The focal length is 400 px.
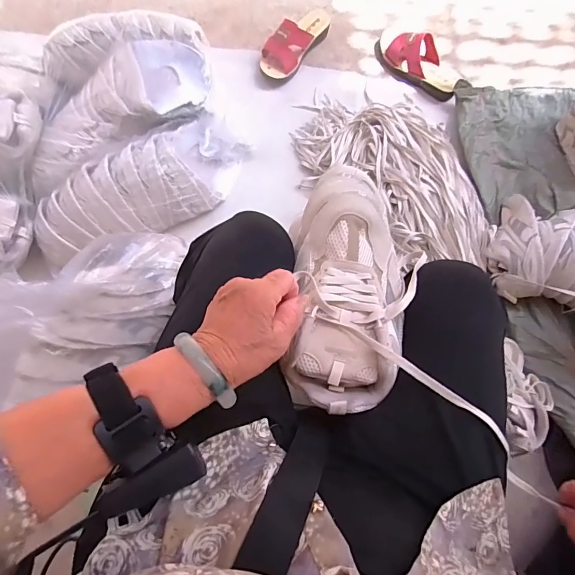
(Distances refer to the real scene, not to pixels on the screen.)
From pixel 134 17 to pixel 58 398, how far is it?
830 mm

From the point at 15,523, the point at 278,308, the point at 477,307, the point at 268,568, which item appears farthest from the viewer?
the point at 477,307

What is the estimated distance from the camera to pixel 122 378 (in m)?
0.268

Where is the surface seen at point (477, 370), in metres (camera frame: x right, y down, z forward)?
(0.211, 0.092, 0.444)

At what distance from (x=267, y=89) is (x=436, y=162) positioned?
1.445 feet

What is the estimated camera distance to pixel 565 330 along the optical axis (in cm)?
80.6

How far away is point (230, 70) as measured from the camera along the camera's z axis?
946 mm

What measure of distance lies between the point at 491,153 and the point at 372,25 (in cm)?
45.9

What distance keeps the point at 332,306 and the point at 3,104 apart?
67.3 cm

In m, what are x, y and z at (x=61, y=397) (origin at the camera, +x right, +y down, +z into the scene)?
(-0.143, 0.069, 0.254)

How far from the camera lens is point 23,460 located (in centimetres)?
22.1

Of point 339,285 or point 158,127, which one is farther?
point 158,127

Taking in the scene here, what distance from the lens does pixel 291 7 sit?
104.0cm

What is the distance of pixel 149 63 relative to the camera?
30.66 inches

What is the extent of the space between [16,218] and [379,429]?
702 mm

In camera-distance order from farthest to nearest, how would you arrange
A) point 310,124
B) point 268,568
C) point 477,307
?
1. point 310,124
2. point 477,307
3. point 268,568

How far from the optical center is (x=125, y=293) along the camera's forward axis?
65.9cm

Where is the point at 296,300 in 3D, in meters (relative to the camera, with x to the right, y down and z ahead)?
(0.008, 0.011, 0.341)

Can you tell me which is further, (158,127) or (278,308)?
(158,127)

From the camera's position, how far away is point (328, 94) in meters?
0.951

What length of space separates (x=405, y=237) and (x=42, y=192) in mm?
691

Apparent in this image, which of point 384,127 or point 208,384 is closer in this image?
point 208,384

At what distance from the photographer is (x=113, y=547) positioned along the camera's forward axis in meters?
0.265
